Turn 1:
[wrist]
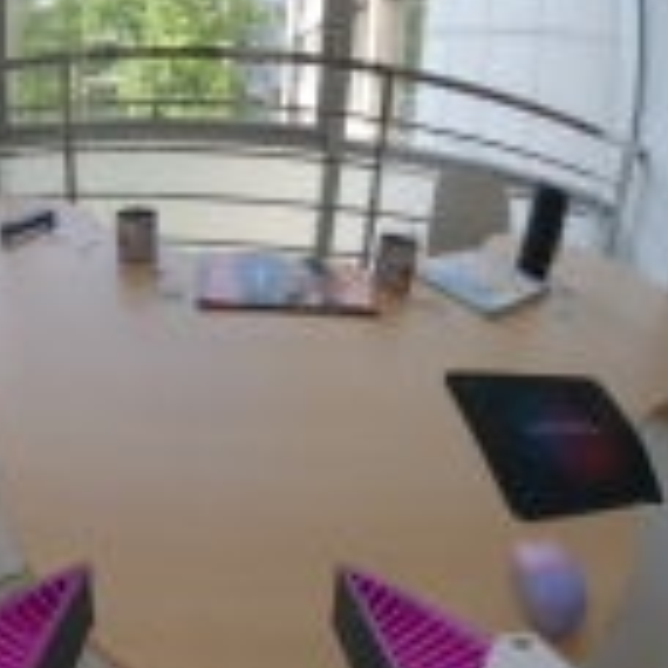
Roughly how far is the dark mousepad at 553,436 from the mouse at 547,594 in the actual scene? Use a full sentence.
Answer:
A string stretched from the dark mousepad at 553,436 to the mouse at 547,594 would measure 26.2cm.
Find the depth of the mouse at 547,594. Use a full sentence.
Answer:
Measured from the camera, the mouse at 547,594 is 36.4cm away.
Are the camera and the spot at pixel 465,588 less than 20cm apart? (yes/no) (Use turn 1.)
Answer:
no
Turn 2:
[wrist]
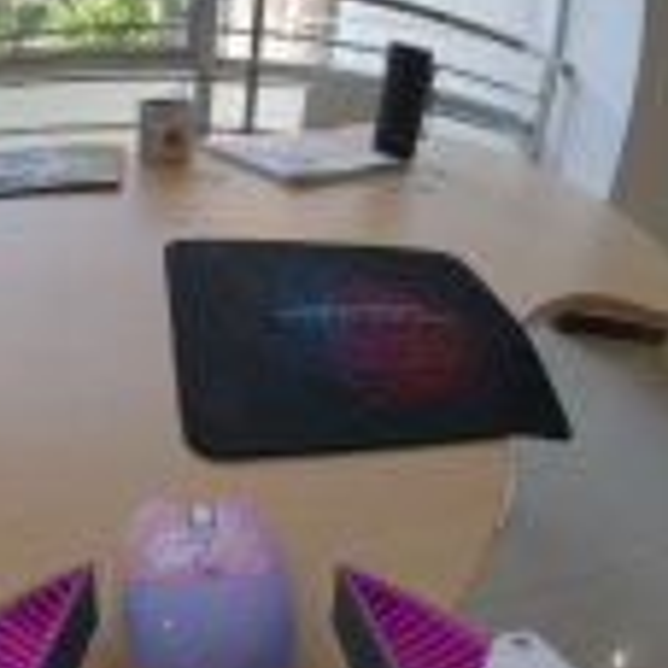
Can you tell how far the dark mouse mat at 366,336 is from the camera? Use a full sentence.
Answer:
The distance between the camera and the dark mouse mat at 366,336 comes out to 36.7cm.
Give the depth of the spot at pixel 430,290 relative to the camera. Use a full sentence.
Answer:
By my estimate, the spot at pixel 430,290 is 45.5cm from the camera.
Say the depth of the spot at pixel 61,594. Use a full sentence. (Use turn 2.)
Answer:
The depth of the spot at pixel 61,594 is 11.1cm.
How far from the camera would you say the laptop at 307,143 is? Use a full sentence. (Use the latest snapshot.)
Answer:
The laptop at 307,143 has a depth from the camera of 79.2cm.
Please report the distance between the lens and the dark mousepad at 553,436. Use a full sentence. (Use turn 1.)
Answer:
Seen from the camera, the dark mousepad at 553,436 lies at a depth of 59.4cm.
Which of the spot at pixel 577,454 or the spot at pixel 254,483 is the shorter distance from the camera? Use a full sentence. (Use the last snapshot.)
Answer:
In the depth comparison of the spot at pixel 577,454 and the spot at pixel 254,483, the closer one is the spot at pixel 254,483.
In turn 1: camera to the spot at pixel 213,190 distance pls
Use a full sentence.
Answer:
The depth at the spot at pixel 213,190 is 210.8cm.
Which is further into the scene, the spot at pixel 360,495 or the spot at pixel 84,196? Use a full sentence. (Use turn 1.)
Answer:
Of the spot at pixel 360,495 and the spot at pixel 84,196, the one sitting further away is the spot at pixel 84,196.
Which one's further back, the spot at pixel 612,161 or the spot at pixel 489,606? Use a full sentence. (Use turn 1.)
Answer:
In terms of distance to the camera, between the spot at pixel 612,161 and the spot at pixel 489,606 the larger belongs to the spot at pixel 612,161.
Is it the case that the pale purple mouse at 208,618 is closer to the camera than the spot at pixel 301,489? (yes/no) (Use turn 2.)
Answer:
yes
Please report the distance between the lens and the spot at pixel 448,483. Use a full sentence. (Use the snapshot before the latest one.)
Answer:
From the lens, the spot at pixel 448,483 is about 49.8cm away.
